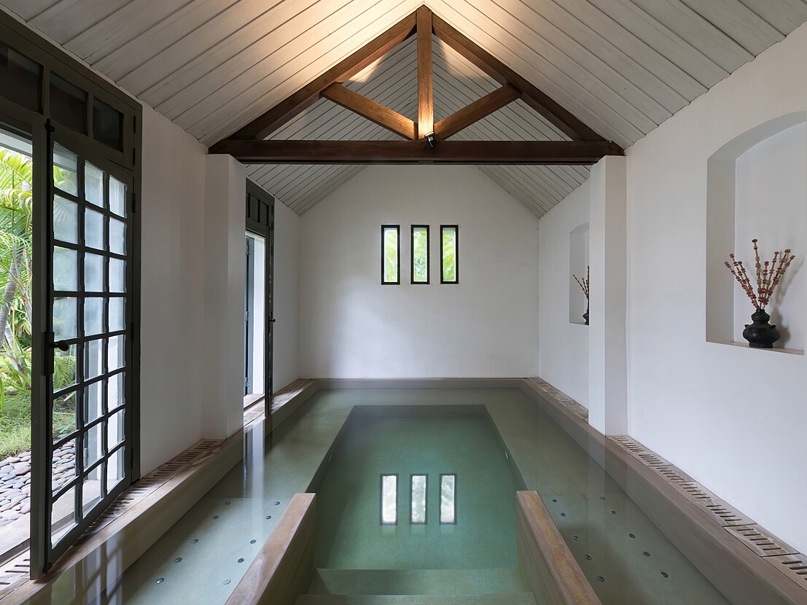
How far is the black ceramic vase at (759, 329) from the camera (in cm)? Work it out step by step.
Opposite edges: (751, 315), (773, 347)
True size ≈ 22.2 cm
Apparent size = sqrt((773 - 751)^2 + (347 - 315)^2) = 39 px
Focal length ≈ 480 px
Distance from the camera = focal length * true size / apparent size = 480 * 22.2 / 39 = 273.2 cm
